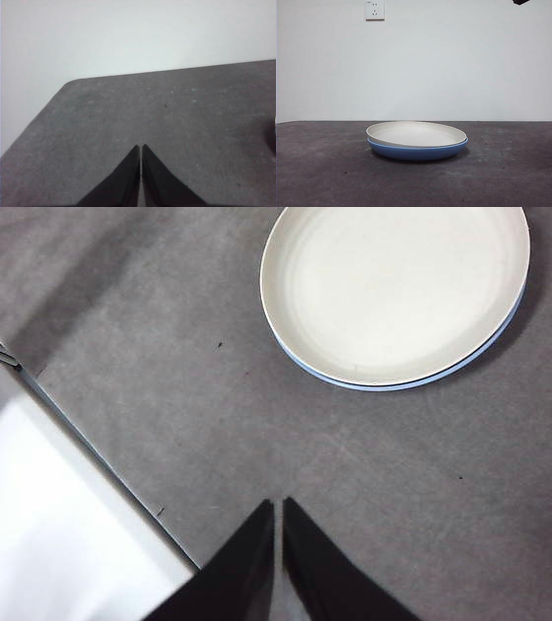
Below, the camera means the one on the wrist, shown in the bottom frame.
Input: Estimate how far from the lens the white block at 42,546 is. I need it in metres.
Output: Approximately 0.405 m.
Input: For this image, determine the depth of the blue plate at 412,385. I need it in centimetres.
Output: Estimated at 32.2 cm.
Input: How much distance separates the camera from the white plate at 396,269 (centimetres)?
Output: About 36.6 cm.
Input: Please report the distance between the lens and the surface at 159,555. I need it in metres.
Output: I'd estimate 0.363 m.
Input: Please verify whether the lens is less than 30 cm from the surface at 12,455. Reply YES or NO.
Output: NO
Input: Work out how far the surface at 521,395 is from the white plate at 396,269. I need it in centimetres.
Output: My estimate is 13.9 cm.
